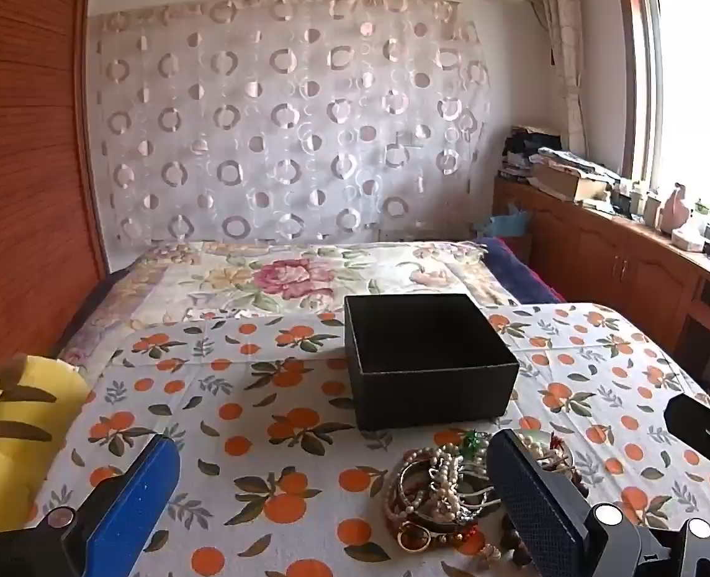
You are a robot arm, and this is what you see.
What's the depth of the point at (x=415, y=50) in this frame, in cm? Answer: 187.4cm
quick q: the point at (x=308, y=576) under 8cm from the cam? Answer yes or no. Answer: No
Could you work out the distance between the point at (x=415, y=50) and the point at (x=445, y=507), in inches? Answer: 89.5in
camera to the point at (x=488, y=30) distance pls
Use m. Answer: 1.864m
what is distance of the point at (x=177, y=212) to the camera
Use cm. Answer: 201.6cm
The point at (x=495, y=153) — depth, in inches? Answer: 86.5in
